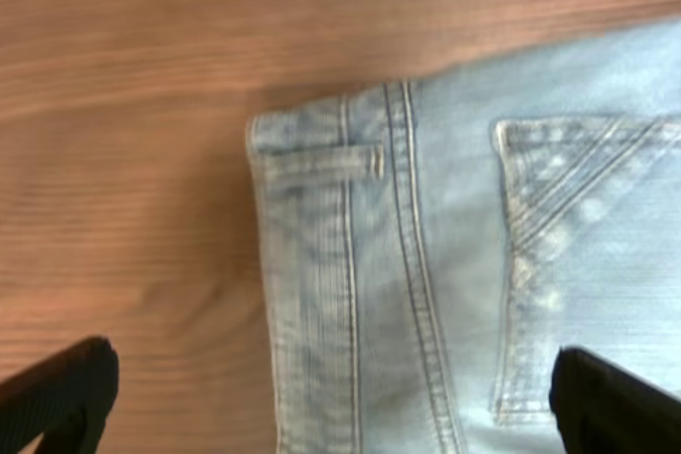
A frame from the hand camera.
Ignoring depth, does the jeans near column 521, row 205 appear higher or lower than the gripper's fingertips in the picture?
higher
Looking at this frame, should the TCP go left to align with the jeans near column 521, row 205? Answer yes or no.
no
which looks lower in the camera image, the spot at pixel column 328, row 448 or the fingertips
the spot at pixel column 328, row 448
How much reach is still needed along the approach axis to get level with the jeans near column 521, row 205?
approx. 0.115 metres
